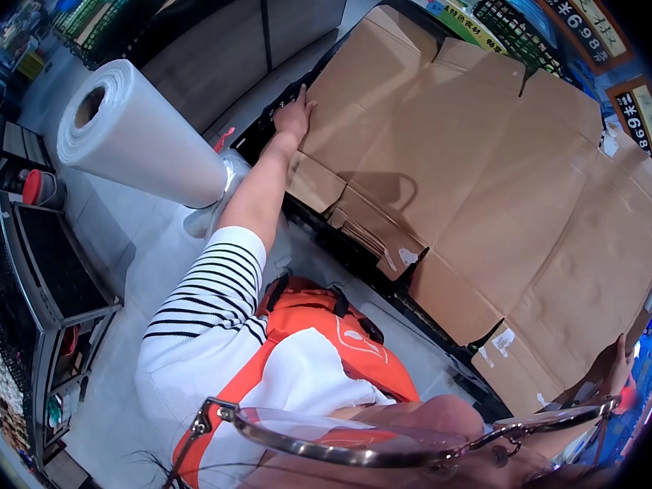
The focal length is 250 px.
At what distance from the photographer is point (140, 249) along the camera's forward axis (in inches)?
49.98

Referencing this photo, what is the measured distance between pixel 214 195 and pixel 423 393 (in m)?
2.04

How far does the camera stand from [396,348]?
1.60 meters

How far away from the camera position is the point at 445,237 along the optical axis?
43.3 centimetres

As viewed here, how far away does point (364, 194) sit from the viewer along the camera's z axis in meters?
0.54

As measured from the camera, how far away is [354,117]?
0.51 meters

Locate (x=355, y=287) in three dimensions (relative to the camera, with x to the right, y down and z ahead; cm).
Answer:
(17.9, 25.9, 148.1)

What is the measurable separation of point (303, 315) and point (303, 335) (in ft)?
0.27

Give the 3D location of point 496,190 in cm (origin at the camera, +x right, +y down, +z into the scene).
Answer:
(31.1, -9.7, 37.1)

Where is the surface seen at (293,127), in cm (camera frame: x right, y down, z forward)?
(-6.3, -23.6, 46.3)

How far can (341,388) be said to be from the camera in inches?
7.35

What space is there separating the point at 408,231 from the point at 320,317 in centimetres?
26.7

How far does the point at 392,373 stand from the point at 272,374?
6.47 inches

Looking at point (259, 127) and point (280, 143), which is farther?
point (259, 127)

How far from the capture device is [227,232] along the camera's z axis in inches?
10.79

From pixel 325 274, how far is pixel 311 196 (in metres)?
0.99

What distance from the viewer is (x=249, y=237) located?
283 mm

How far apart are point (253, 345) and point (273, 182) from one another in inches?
9.93

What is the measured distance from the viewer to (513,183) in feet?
1.14
